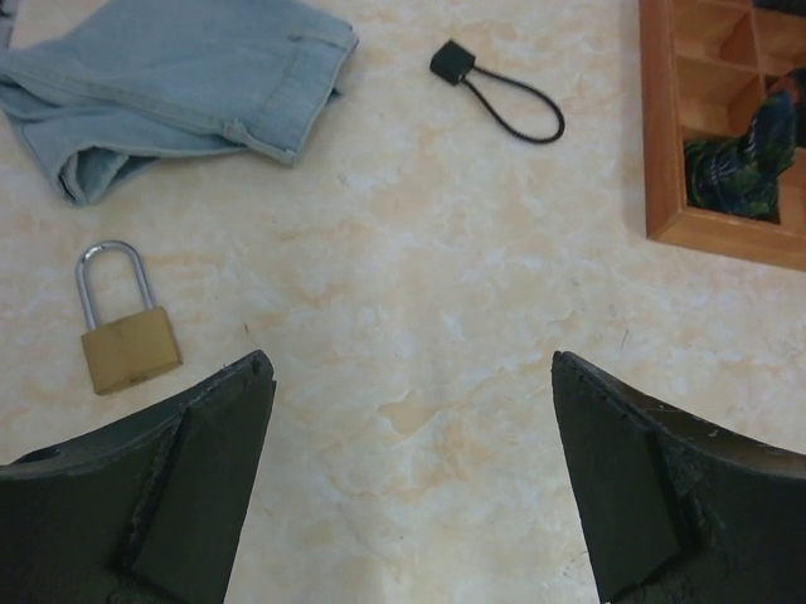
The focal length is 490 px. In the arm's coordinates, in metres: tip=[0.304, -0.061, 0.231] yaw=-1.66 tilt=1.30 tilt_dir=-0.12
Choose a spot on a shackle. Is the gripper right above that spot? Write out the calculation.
Shackle: at (88, 301)
Where the gripper would land: (387, 455)
Error right in the picture ≈ -0.220 m
Error up in the picture ≈ 0.102 m
Picture right, in the arm's axes = (cos(yaw), sin(yaw)) = (cos(-1.66), sin(-1.66)) = (-0.089, -0.996)
Picture up, in the arm's axes = (-sin(yaw), cos(yaw)) = (0.996, -0.089)
Move = error right × picture right + error up × picture up = -0.220 × (-0.089, -0.996) + 0.102 × (0.996, -0.089) = (0.121, 0.210) m
Goal = tip + move = (0.304, -0.061) + (0.121, 0.210) = (0.425, 0.149) m
Distance to move = √(0.121² + 0.210²) = 0.242 m
Lined up (within 0.02 m)? 0.242 ≥ 0.02, so no
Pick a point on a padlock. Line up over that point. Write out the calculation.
Padlock: at (132, 349)
Where the gripper would land: (387, 455)
Error right in the picture ≈ -0.180 m
Error up in the picture ≈ 0.066 m
Picture right, in the arm's axes = (cos(yaw), sin(yaw)) = (cos(-1.66), sin(-1.66)) = (-0.089, -0.996)
Picture up, in the arm's axes = (-sin(yaw), cos(yaw)) = (0.996, -0.089)
Move = error right × picture right + error up × picture up = -0.180 × (-0.089, -0.996) + 0.066 × (0.996, -0.089) = (0.082, 0.173) m
Goal = tip + move = (0.304, -0.061) + (0.082, 0.173) = (0.386, 0.112) m
Distance to move = √(0.082² + 0.173²) = 0.191 m
Lined up before moving (within 0.02 m)? 0.191 ≥ 0.02, so no
